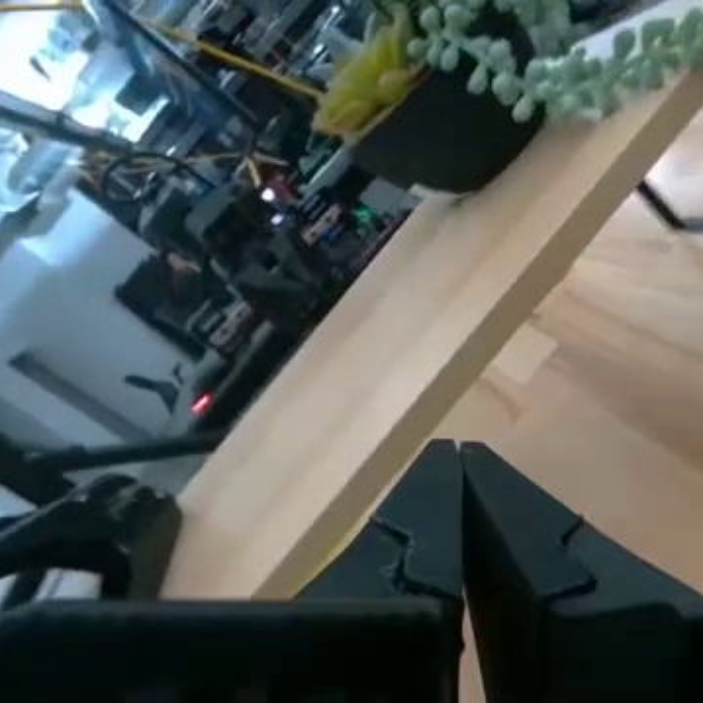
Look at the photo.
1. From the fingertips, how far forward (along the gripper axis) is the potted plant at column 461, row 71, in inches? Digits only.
7.5
